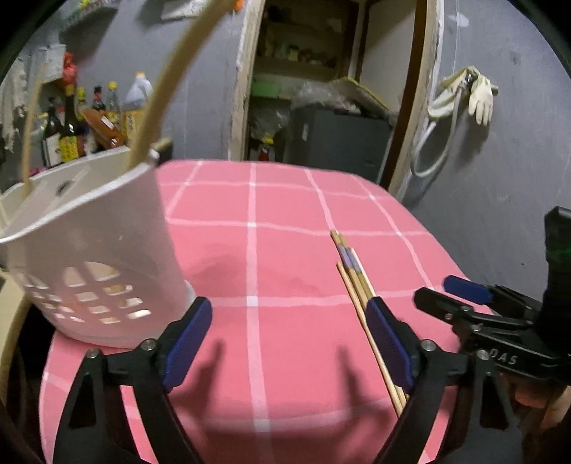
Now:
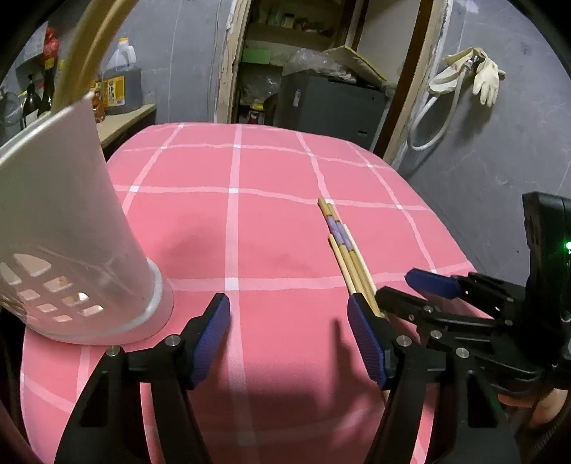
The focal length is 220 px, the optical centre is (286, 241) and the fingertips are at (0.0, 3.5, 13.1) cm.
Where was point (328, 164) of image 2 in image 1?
[334, 198]
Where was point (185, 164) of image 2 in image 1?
[207, 200]
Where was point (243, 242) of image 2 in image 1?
[261, 268]
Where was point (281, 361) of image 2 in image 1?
[293, 366]
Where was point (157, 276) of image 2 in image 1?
[190, 293]
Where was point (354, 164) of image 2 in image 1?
[357, 197]
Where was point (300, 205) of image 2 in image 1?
[309, 236]
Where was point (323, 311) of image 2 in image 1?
[329, 325]
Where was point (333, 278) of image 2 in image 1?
[339, 296]
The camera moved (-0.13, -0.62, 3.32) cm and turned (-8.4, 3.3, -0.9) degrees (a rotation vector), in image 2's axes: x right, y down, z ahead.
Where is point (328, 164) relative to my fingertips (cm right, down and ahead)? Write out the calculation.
Same point in image 1: (334, 198)
Lens distortion: small
With the camera's turn undone = (334, 198) rotated by (8.4, -3.3, 0.9) degrees = (323, 165)
Shift in x = 323 - 328 = -5 px, too small to triangulate
Estimated depth ≈ 29.8 cm
Right of the camera ≈ 5.9 cm
Down from the camera ≈ -11.0 cm
From the fingertips = (right, down, depth) - fingertips = (5.9, -11.0, 29.8) - (0.0, 3.5, 13.1) = (5.9, -14.5, 16.7) cm
Between the fingers? no
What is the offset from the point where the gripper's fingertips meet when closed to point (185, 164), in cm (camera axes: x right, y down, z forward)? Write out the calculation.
Same point in image 1: (207, 200)
Lens distortion: too large to triangulate
Estimated depth ≈ 22.5 cm
Right of the camera ≈ -11.9 cm
Down from the camera ≈ -8.9 cm
From the fingertips = (right, down, depth) - fingertips = (-11.9, -8.9, 22.5) - (0.0, 3.5, 13.1) = (-11.9, -12.4, 9.4) cm
Between the fingers? no
